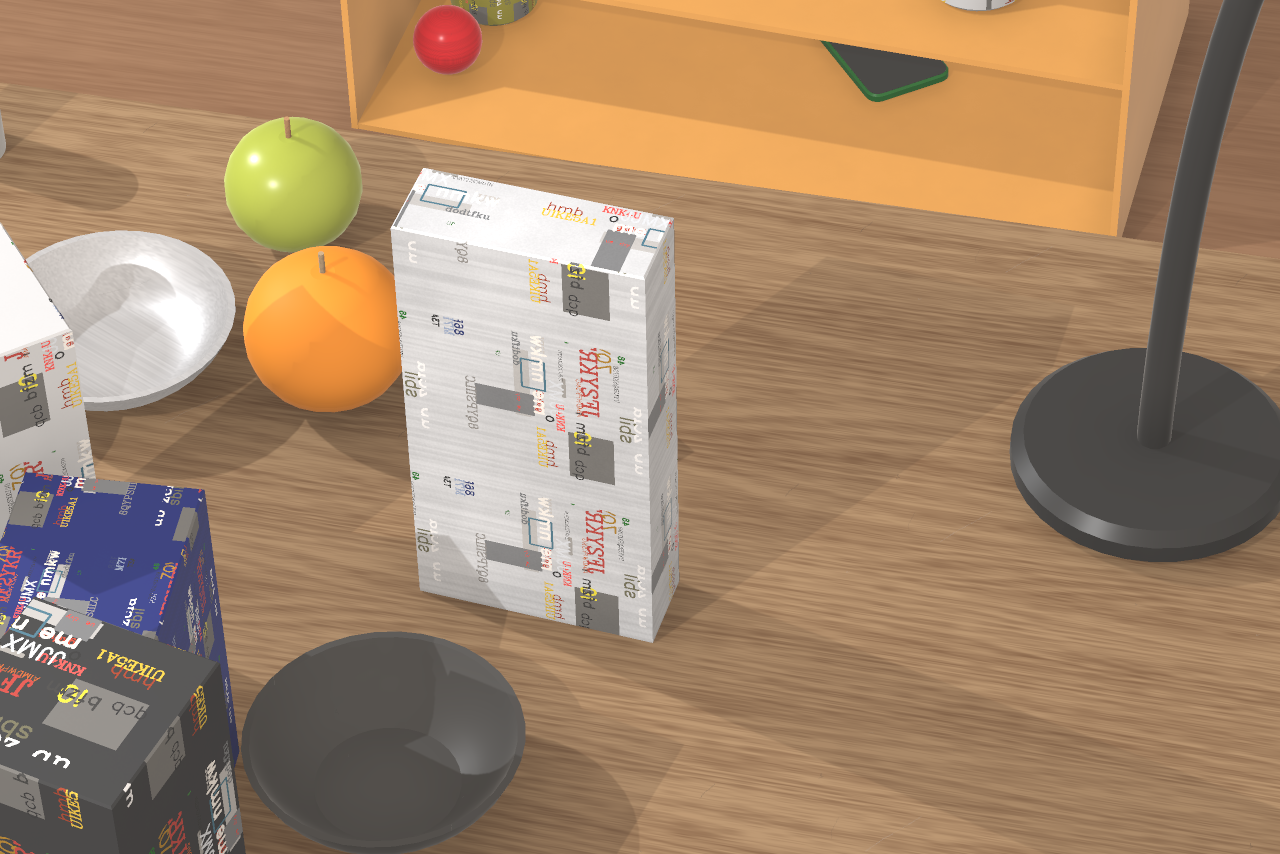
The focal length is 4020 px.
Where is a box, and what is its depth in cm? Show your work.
Position in the image: (540, 401)
Opposite edges: (405, 407), (676, 403)
Apparent size = √((676 - 405)² + (407 - 403)²) = 271 px
Actual size ≈ 10.4 cm
Depth = focal length · actual size / apparent size = 4020 · 10.4 / 271 = 154.3 cm
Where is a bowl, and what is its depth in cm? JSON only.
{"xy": [136, 312], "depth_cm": 172.5}
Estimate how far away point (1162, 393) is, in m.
1.61
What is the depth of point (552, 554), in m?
1.57
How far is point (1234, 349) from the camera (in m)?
1.70
